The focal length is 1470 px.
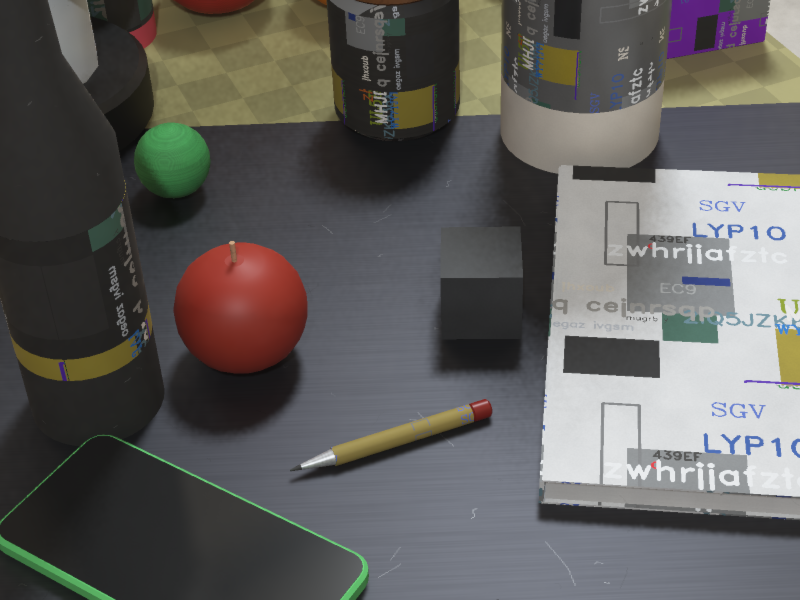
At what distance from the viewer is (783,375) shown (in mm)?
648

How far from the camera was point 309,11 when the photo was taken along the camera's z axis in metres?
0.932

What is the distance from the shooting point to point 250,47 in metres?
0.901

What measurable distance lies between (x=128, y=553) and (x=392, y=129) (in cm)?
30.9

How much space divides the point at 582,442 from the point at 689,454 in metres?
0.044

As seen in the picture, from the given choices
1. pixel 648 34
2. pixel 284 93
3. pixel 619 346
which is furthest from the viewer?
pixel 284 93

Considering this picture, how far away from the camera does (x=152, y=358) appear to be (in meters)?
0.648

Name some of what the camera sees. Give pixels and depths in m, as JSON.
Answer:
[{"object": "pen", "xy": [400, 435], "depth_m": 0.638}, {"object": "ball", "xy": [172, 160], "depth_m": 0.758}]

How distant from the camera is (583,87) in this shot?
2.468ft

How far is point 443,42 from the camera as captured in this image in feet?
2.575

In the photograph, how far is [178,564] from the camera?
1.925 ft

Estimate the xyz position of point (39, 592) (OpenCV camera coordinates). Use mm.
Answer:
(-144, 117, 589)

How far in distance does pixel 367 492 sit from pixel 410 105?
0.256m

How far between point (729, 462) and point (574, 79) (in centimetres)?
23.3

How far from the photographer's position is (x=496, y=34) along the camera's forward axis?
903mm

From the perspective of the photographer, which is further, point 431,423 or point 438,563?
point 431,423

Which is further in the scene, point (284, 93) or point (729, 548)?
point (284, 93)

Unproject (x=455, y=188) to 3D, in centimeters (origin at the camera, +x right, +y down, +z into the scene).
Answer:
(3.0, -5.9, 78.4)
